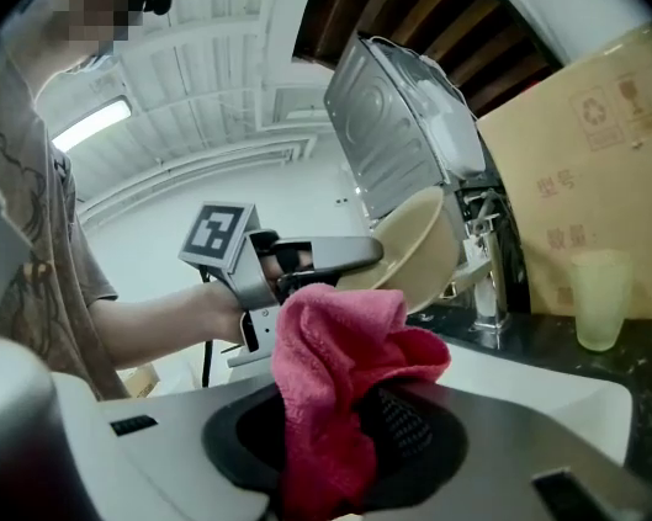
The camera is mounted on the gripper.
Question: What margin of depth does the spot at pixel (x=183, y=148) have over the tap near (x=488, y=272)?
A. 154.5 centimetres
B. 73.7 centimetres
Answer: A

Question: Tell which is farther away: the cloth near (x=340, y=395) or the spot at pixel (x=451, y=174).
A. the cloth near (x=340, y=395)
B. the spot at pixel (x=451, y=174)
Answer: B

Question: Which lies at the greater depth: the spot at pixel (x=386, y=157) or the spot at pixel (x=321, y=196)?
A. the spot at pixel (x=386, y=157)
B. the spot at pixel (x=321, y=196)
Answer: B

Question: what is distance of the spot at pixel (x=180, y=170) to the camera
A. 18.5 centimetres
B. 171.7 centimetres
C. 81.6 centimetres
D. 38.8 centimetres
Answer: B

Question: Need depth of the spot at pixel (x=337, y=366) from the camera.
A. 4.3 centimetres
B. 8.3 centimetres
Answer: B

Question: Please report the distance between the lens and the spot at pixel (x=396, y=360).
A. 14.2 centimetres
B. 8.9 centimetres
Answer: B

